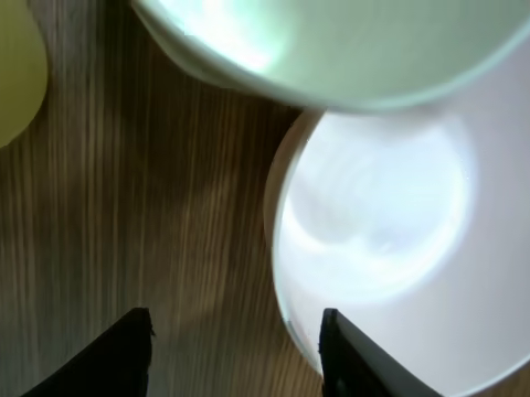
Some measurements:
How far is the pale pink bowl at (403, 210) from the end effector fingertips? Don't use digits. Nine centimetres.
